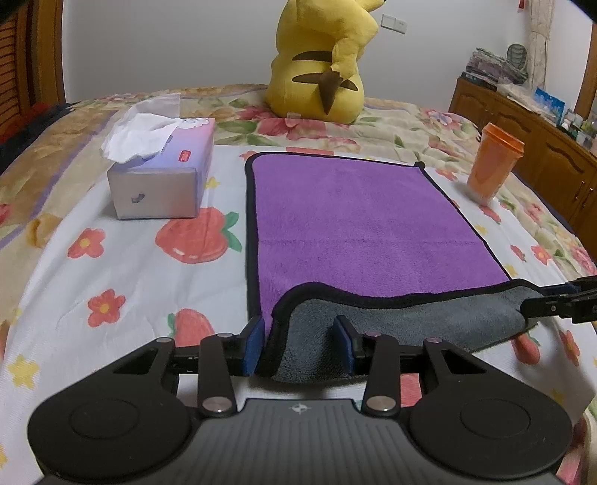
How much depth separates the surface at x=281, y=268 from the surface at x=302, y=20?
Answer:
The distance from the camera to the surface at x=302, y=20 exceeds that to the surface at x=281, y=268 by 20.0 cm.
How much depth separates the surface at x=319, y=251 from the surface at x=457, y=130?
Answer:
The distance from the camera to the surface at x=457, y=130 exceeds that to the surface at x=319, y=251 by 57.8 cm.
How much depth separates the surface at x=419, y=309 from the tissue box at x=183, y=156?
Answer:
The distance from the camera to the tissue box at x=183, y=156 exceeds that to the surface at x=419, y=309 by 3.3 cm.
